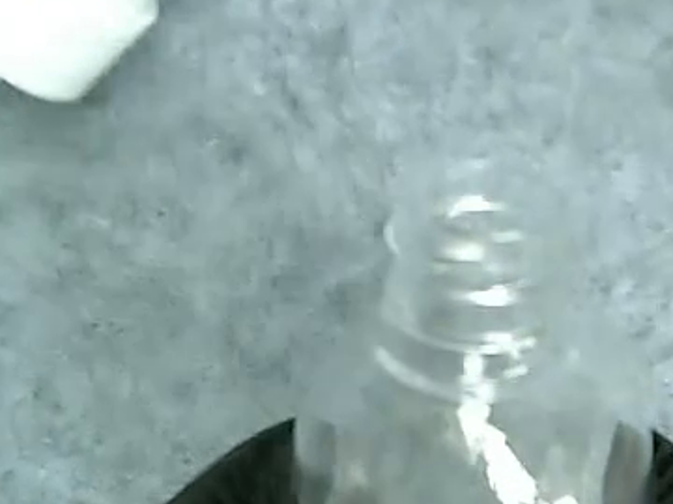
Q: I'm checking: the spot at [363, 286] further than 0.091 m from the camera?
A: Yes
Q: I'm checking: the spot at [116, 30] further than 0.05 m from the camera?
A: Yes
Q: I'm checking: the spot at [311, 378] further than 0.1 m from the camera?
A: Yes
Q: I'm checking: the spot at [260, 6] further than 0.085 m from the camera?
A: Yes
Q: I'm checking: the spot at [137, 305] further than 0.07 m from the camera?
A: Yes
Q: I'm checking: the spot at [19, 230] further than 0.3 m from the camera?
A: No
